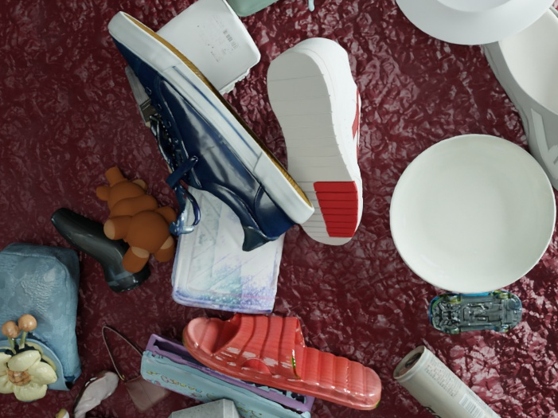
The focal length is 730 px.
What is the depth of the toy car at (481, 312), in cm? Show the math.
Opposite edges: (428, 314), (522, 310)
Physical size parallel to the image plane ≈ 11.0 cm
Apparent size = sqrt((522 - 428)^2 + (314 - 310)^2) = 94 px
Depth = focal length * physical size / apparent size = 730 * 11.0 / 94 = 85.4 cm
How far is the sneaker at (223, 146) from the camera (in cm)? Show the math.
Opposite edges: (108, 23), (285, 231)
Physical size parallel to the image plane ≈ 29.2 cm
Apparent size = sqrt((285 - 108)^2 + (231 - 23)^2) = 273 px
Depth = focal length * physical size / apparent size = 730 * 29.2 / 273 = 78.1 cm
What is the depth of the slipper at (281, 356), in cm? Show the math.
Opposite edges: (183, 329), (381, 380)
Physical size parallel to the image plane ≈ 24.1 cm
Apparent size = sqrt((381 - 183)^2 + (380 - 329)^2) = 204 px
Depth = focal length * physical size / apparent size = 730 * 24.1 / 204 = 86.2 cm
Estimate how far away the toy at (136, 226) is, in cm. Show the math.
Opposite edges: (136, 178), (136, 272)
Physical size parallel to the image plane ≈ 11.3 cm
Apparent size = 272 - 178 = 94 px
Depth = focal length * physical size / apparent size = 730 * 11.3 / 94 = 87.8 cm
